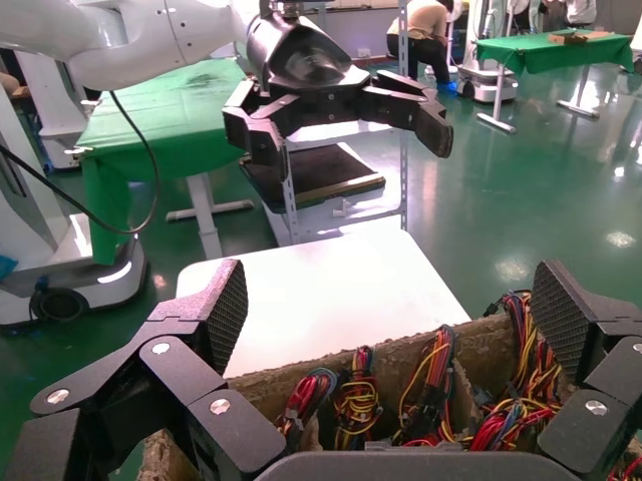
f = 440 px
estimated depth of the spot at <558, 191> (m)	2.4
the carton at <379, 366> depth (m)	0.5
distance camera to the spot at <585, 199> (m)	2.3
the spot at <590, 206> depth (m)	2.2
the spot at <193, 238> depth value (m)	2.4
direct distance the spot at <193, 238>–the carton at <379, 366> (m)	2.1
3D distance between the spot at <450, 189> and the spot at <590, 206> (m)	0.8
